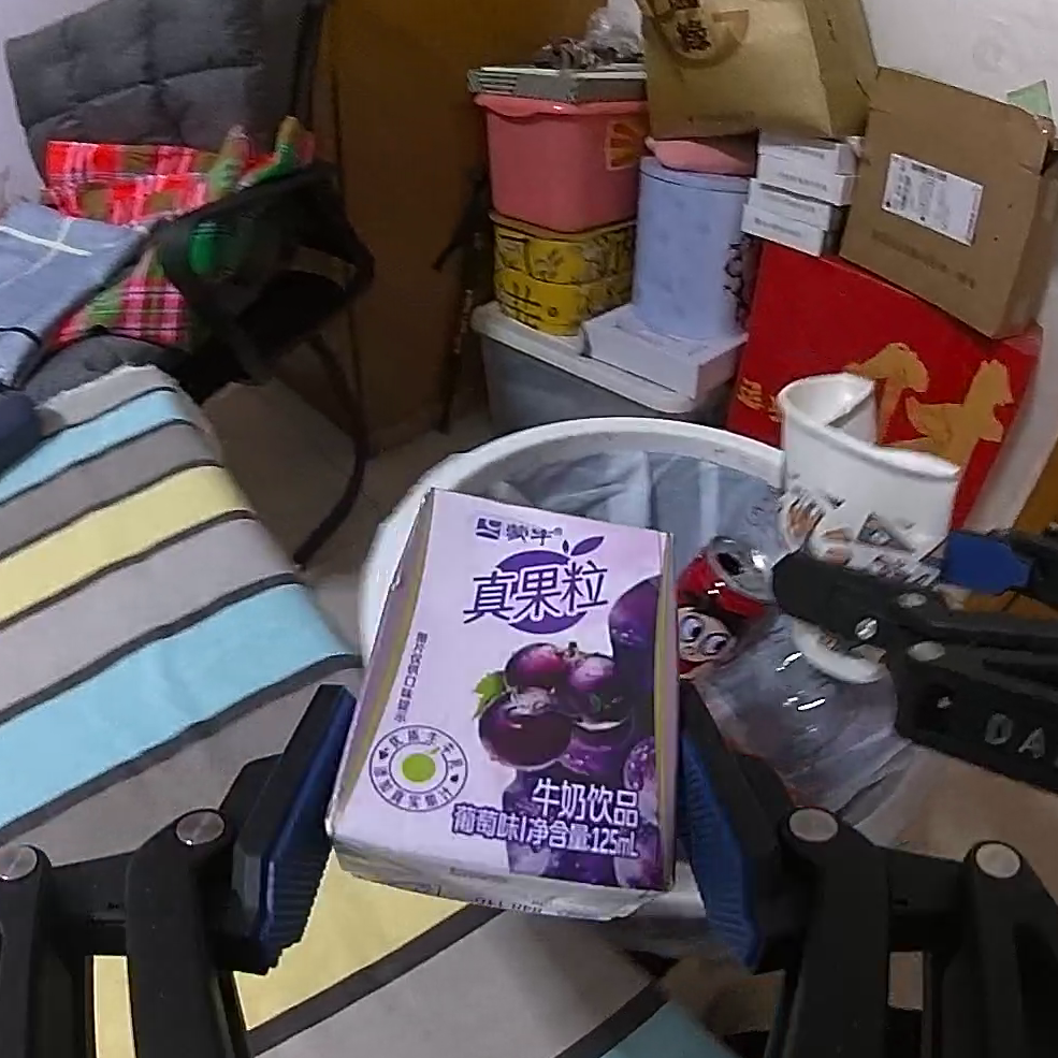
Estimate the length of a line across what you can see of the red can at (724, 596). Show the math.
Actual span ~ 6.1 cm
Opposite edges: (723, 537), (726, 657)
Span in the image = sqrt((726 - 723)**2 + (657 - 537)**2) = 120 px
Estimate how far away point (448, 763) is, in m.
0.088
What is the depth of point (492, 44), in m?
0.794
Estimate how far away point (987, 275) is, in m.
0.533
